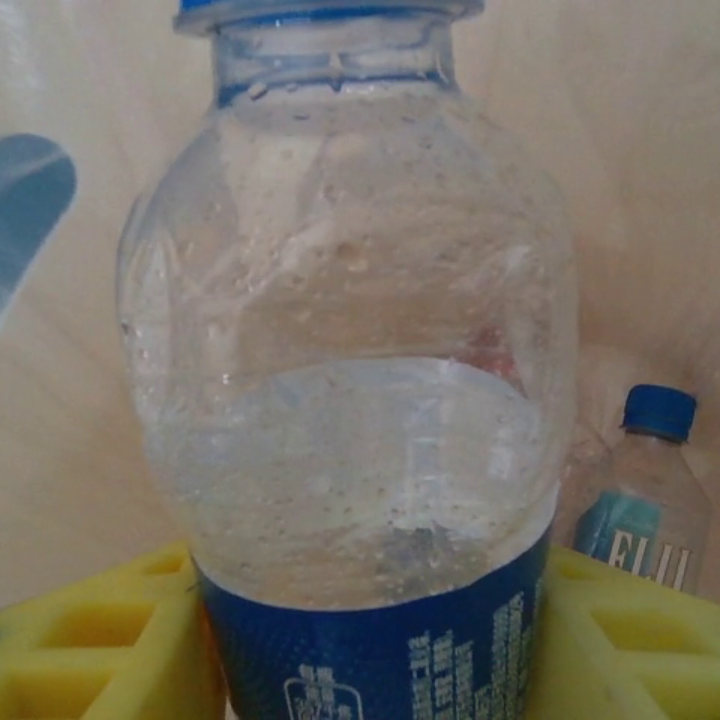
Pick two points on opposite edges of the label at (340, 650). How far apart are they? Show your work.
True size ≈ 3.7 cm
Opposite edges: (223, 665), (534, 626)
Apparent size = sqrt((534 - 223)^2 + (665 - 626)^2) = 313 px
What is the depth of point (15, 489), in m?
0.17
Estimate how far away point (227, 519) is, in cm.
6.4
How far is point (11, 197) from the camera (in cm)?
15.1
